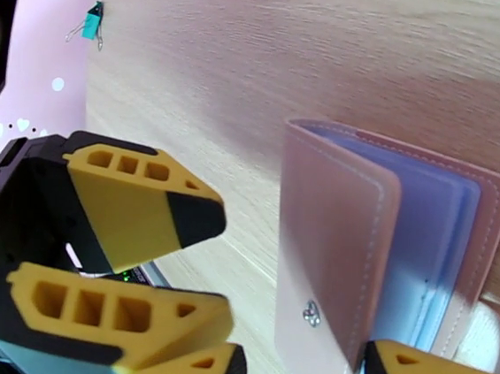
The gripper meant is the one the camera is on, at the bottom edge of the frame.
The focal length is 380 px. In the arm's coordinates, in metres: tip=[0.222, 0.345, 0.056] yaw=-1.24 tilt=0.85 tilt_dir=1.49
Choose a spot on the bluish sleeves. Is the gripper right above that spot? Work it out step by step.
Bluish sleeves: pixel (439, 240)
Where the gripper would land: (334, 343)
Gap right in the picture ~ 0.014 m
Gap up in the picture ~ 0.025 m
Picture right, in the arm's axes = (cos(yaw), sin(yaw)) = (cos(-1.24), sin(-1.24)) = (0.325, -0.946)
Picture up, in the arm's axes = (-sin(yaw), cos(yaw)) = (0.946, 0.325)
Move = gap right * picture right + gap up * picture up = 0.014 * (0.325, -0.946) + 0.025 * (0.946, 0.325) = (0.028, -0.005) m
Target = tip + move = (0.222, 0.345) + (0.028, -0.005) = (0.250, 0.340) m
Distance to move = sqrt(0.028**2 + (-0.005)**2) = 0.028 m
Lined up (within 0.02 m)? 0.028 >= 0.02, so no
